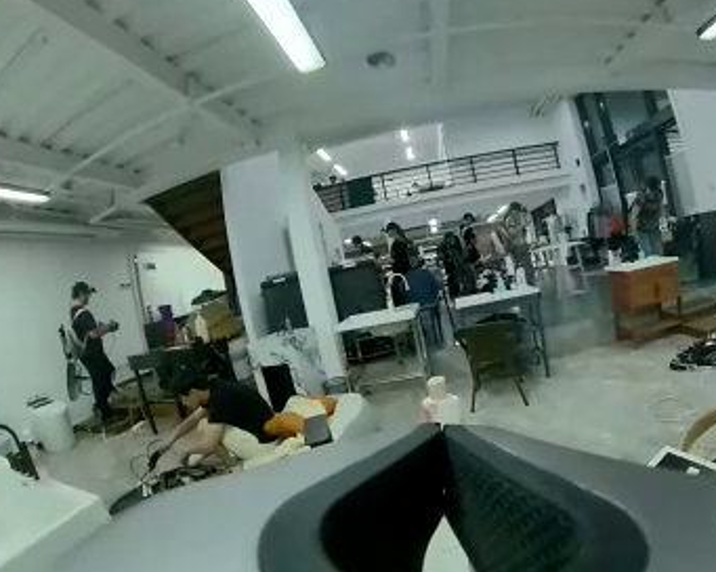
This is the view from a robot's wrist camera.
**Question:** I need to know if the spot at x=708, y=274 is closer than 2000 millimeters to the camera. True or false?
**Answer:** false

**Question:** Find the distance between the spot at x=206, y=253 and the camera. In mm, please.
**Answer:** Maybe 5179 millimeters.

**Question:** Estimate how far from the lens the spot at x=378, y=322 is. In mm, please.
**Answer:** It's about 2781 millimeters away.

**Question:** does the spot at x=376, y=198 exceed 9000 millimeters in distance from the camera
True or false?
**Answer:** false

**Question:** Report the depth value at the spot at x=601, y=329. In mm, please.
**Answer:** The depth is 2630 millimeters.

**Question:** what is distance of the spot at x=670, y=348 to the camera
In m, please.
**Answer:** That's 1.931 meters.

